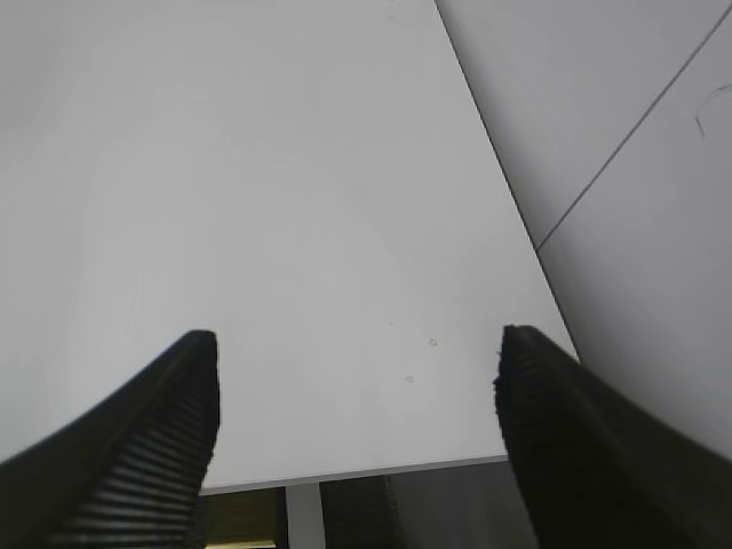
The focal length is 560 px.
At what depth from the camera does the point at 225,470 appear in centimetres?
33.4

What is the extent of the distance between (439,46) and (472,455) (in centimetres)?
46.8

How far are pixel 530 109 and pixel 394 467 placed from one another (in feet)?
1.151

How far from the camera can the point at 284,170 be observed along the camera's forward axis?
48.3cm

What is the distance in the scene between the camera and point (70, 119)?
458 mm

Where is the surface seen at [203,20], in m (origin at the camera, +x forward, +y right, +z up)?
(0.575, -0.169, 0.237)

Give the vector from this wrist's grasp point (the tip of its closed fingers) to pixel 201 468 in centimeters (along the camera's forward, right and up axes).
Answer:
(-1.3, -3.1, -1.6)

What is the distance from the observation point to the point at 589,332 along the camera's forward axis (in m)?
0.471

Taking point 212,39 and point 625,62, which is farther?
point 212,39

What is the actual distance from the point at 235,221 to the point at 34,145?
0.531 ft

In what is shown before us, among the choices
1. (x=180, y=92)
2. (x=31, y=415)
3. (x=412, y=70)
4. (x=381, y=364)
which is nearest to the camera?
(x=31, y=415)

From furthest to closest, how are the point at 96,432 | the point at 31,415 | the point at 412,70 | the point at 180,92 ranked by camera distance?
the point at 412,70 > the point at 180,92 > the point at 31,415 > the point at 96,432

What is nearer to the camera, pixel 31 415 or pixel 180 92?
pixel 31 415

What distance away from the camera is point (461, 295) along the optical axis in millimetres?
453

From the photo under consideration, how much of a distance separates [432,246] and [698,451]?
403 mm

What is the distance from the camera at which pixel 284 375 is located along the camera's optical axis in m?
0.377

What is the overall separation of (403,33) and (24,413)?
53.1cm

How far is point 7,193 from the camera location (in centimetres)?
40.5

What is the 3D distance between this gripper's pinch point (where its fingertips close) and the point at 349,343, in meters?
0.285

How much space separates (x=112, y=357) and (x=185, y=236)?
105 mm

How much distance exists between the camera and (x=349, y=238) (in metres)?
0.458

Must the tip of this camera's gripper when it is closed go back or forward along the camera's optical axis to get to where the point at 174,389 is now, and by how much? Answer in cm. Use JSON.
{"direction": "back", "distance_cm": 2.7}

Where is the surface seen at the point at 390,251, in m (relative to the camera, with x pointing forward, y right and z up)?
(0.461, 0.018, 0.002)

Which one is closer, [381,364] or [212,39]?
[381,364]

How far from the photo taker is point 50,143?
0.439 m

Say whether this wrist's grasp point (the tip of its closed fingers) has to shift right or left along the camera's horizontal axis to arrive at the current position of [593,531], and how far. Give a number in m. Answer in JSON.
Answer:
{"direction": "right", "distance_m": 0.032}

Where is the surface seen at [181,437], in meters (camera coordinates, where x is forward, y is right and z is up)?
(0.097, -0.032, -0.032)
